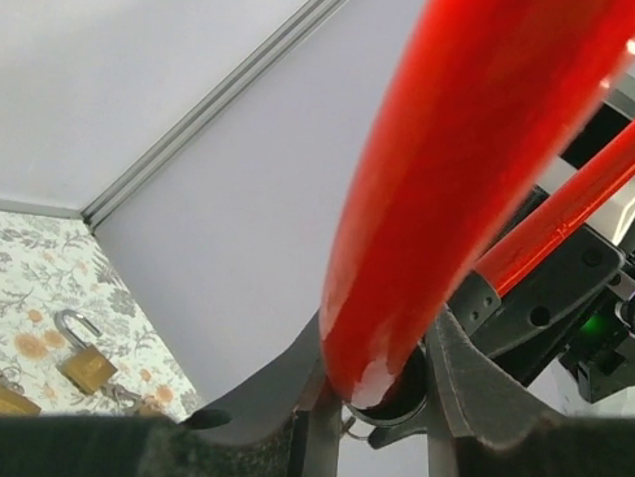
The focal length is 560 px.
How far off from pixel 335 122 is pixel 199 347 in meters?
0.454

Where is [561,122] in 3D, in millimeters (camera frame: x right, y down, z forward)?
(30, -14, 64)

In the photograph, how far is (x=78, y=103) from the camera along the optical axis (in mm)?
847

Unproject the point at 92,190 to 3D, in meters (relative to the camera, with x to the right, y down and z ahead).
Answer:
(-0.388, -0.084, 1.040)

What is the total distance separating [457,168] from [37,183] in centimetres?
97.9

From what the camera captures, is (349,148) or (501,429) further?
(349,148)

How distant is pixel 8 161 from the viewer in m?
0.862

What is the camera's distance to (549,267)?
0.227 meters

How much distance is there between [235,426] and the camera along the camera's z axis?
71mm

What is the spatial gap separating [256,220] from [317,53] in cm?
30.5

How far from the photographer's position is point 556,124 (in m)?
0.065

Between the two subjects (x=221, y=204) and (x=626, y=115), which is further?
(x=221, y=204)

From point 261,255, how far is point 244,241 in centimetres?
4.1

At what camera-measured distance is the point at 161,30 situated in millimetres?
822

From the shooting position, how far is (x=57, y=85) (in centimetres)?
79.6

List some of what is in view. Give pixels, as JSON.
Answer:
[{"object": "red cable", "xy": [466, 155]}]

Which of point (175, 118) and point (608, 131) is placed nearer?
point (608, 131)

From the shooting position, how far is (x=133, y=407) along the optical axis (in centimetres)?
78.8
